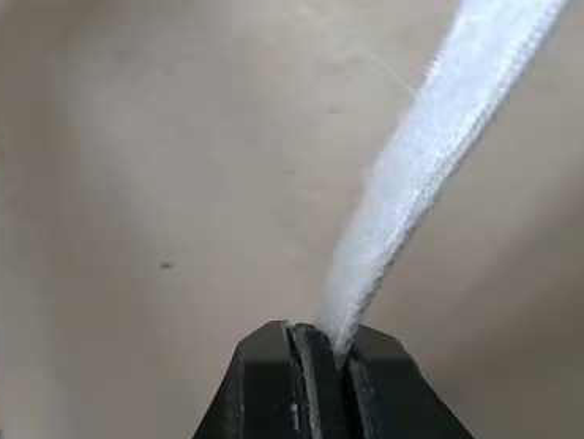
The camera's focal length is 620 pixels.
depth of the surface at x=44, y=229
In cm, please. Around 19.6 cm
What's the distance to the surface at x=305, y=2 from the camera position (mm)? Around 162 mm
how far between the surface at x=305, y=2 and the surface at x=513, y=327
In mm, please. Around 100 mm
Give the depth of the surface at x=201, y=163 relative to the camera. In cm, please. Around 16.2 cm
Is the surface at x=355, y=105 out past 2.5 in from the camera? Yes
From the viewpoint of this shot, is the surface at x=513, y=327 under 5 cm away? No
